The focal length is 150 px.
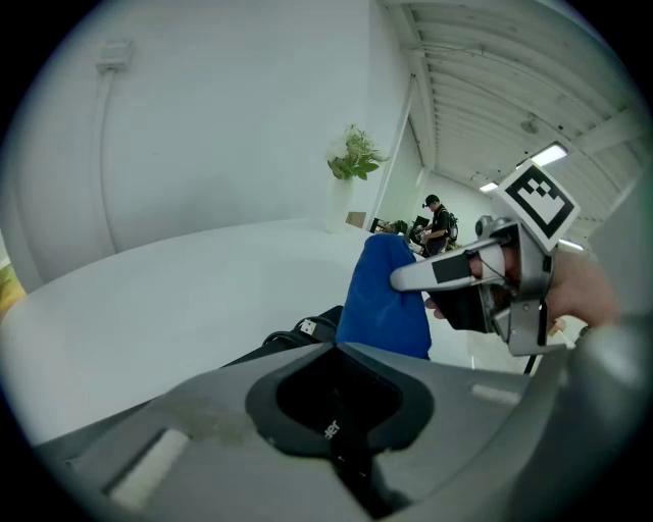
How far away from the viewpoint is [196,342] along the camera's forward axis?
11.9 centimetres

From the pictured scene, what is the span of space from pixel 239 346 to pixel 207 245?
26.5 centimetres

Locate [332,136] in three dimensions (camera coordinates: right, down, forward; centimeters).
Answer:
(0.3, -68.2, 67.4)

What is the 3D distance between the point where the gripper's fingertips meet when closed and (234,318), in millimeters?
132

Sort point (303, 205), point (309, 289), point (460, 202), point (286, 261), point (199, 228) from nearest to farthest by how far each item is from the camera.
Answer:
point (309, 289) < point (286, 261) < point (199, 228) < point (303, 205) < point (460, 202)

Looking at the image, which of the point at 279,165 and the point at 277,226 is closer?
the point at 277,226

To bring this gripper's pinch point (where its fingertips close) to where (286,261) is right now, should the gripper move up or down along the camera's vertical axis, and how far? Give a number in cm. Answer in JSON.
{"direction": "up", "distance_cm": 5.9}

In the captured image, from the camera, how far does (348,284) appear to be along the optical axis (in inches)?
10.52

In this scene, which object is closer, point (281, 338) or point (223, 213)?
point (281, 338)

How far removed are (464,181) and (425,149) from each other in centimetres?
166.1

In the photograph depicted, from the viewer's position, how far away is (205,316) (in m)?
0.15

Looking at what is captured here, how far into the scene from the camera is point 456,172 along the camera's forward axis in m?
3.08

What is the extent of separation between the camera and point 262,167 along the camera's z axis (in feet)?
1.65

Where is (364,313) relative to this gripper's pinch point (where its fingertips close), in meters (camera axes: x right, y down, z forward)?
(0.021, -0.011, 0.017)

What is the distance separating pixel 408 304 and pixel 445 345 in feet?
0.44

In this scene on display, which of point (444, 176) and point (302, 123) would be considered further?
point (444, 176)

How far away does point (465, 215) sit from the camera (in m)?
3.26

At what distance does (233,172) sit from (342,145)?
379 millimetres

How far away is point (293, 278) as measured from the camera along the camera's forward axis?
0.25 metres

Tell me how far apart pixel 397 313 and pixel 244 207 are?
62.1cm

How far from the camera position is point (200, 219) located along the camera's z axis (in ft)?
1.36

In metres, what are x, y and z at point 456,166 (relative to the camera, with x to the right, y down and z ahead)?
(3.193, -2.509, 2.877)

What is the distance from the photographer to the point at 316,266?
0.976ft

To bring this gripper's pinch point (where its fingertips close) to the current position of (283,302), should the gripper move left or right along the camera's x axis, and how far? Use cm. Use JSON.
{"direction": "left", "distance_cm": 7.4}

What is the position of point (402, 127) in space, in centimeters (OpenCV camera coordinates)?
(73.4, -141.9, 119.3)

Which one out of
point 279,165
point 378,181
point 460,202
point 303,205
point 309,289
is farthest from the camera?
point 460,202

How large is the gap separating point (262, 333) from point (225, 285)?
0.10 meters
